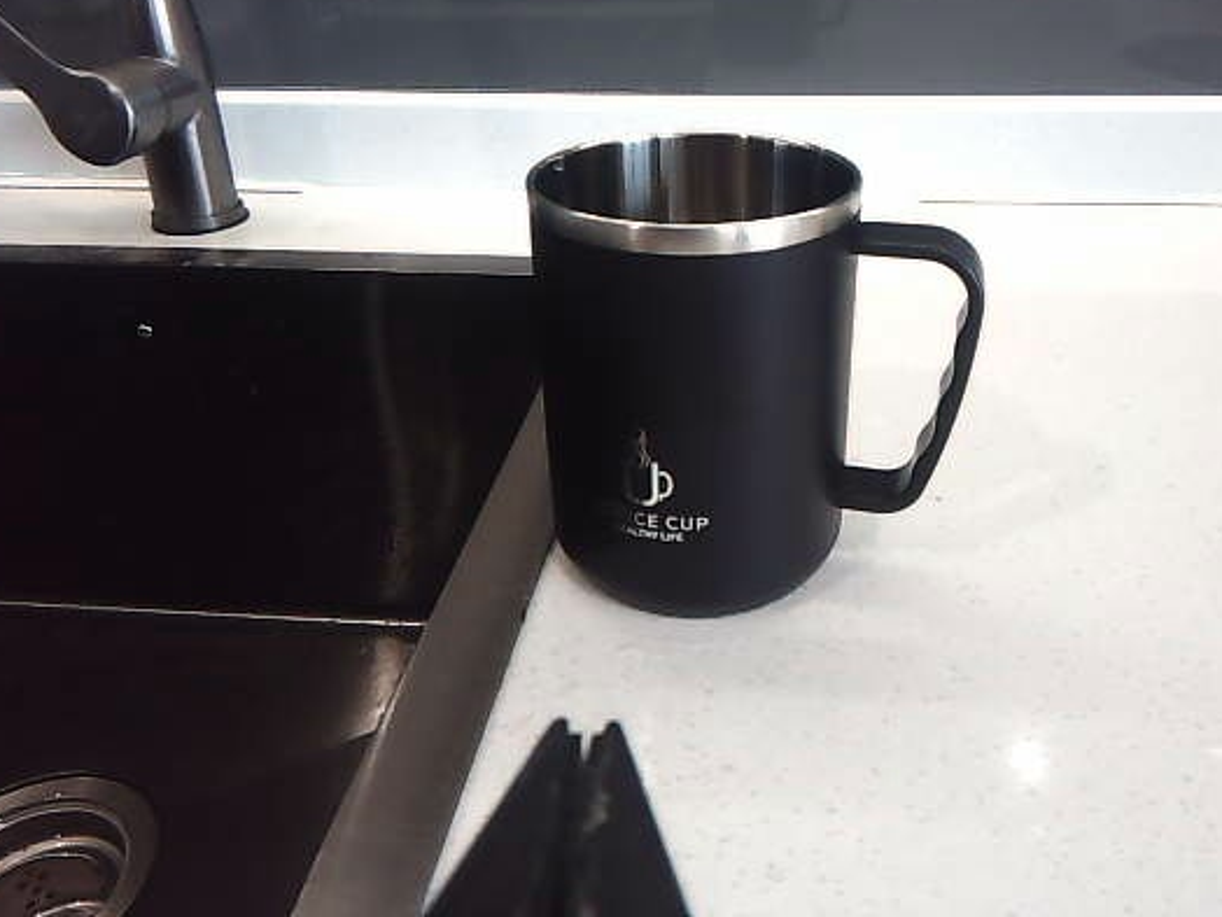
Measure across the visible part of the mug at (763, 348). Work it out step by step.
Real size ≈ 12.0 cm
Edge pixels: (747, 136), (783, 592)
Apparent size = √((783 − 747)² + (592 − 136)²) = 457 px
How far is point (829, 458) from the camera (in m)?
0.267
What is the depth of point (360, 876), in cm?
20.6
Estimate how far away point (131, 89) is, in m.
0.482
